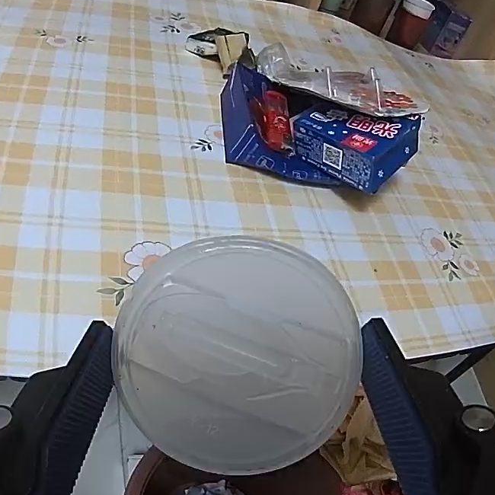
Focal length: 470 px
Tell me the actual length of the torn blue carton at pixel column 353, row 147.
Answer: About 10.6 cm.
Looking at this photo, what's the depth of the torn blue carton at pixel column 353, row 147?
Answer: About 36.1 cm.
